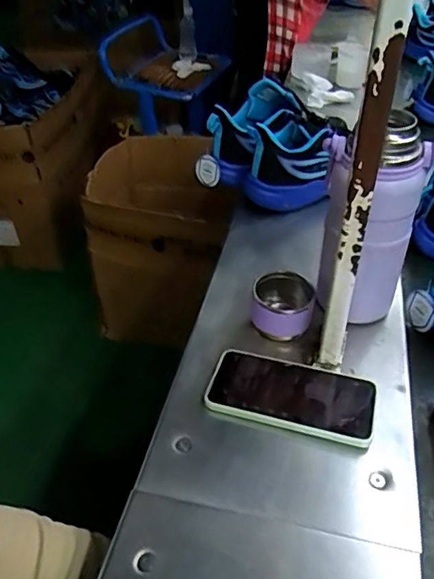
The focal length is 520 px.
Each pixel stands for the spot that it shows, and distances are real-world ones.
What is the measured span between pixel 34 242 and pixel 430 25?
1.29 meters

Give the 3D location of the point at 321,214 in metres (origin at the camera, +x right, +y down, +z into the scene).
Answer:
(0.156, -0.113, 0.775)

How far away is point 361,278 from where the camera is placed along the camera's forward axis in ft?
1.85

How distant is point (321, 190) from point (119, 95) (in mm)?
1274

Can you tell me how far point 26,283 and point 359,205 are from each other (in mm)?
1392

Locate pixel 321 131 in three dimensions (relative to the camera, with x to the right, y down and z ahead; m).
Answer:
(0.148, -0.225, 0.732)

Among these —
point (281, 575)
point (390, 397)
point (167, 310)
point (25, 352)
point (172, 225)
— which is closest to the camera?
point (281, 575)

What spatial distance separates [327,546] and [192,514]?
0.366ft

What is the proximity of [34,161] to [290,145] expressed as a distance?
0.95 m

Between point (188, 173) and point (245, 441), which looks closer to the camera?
point (245, 441)

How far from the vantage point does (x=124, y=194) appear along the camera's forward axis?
163.1 centimetres

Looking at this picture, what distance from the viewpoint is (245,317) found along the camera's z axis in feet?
2.03

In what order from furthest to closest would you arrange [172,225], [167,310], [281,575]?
[167,310], [172,225], [281,575]

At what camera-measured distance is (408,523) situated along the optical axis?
43.7cm

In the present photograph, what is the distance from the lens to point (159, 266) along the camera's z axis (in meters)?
1.25

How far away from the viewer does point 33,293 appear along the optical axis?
62.92 inches

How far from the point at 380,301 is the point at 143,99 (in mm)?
1241

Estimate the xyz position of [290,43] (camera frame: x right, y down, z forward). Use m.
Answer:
(0.186, -0.626, 1.299)

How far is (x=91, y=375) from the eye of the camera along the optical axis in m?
1.47

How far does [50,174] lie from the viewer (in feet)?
4.86

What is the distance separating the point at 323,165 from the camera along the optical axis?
0.75 metres

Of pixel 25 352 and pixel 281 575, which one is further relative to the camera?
pixel 25 352

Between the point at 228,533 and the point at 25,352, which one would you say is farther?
the point at 25,352
